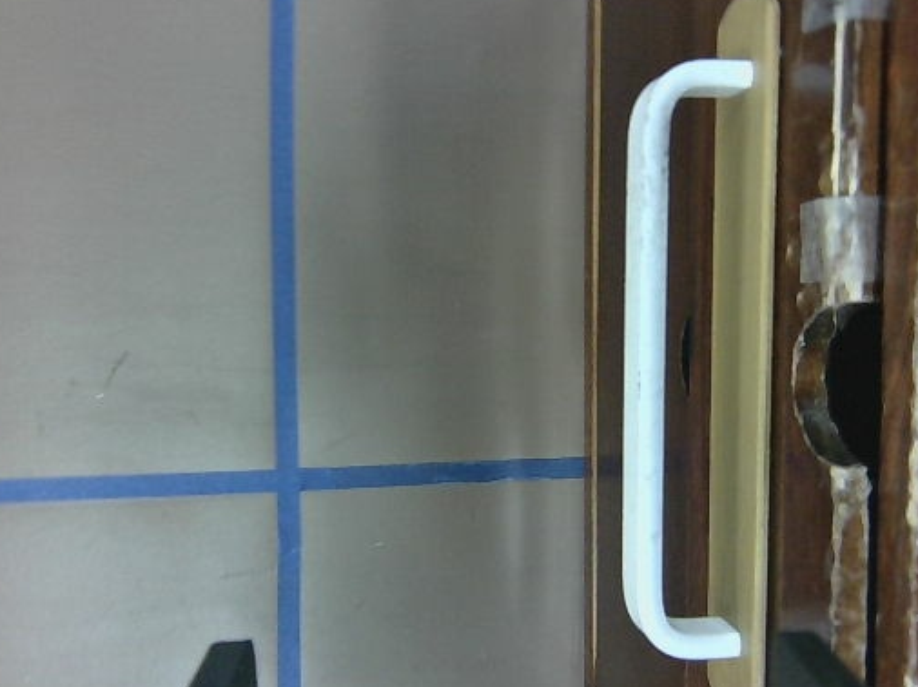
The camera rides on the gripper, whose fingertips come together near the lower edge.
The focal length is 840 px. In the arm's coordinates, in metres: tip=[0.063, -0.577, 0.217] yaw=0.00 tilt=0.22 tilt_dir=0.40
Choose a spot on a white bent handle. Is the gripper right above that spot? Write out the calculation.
White bent handle: pixel (704, 638)
Where the gripper would land: (376, 468)
Error right in the picture ≈ 0.073 m
Error up in the picture ≈ -0.026 m
Picture right, in the arm's axes = (cos(yaw), sin(yaw)) = (cos(0.00), sin(0.00)) = (1.000, 0.000)
Picture up, in the arm's axes = (-sin(yaw), cos(yaw)) = (0.000, 1.000)
Move = error right × picture right + error up × picture up = 0.073 × (1.000, 0.000) + (-0.026) × (0.000, 1.000) = (0.073, -0.026) m
Target = tip + move = (0.063, -0.577) + (0.073, -0.026) = (0.136, -0.603) m
Distance to move = √(0.073² + (-0.026)²) = 0.077 m
Lined up (within 0.02 m)? 0.077 ≥ 0.02, so no
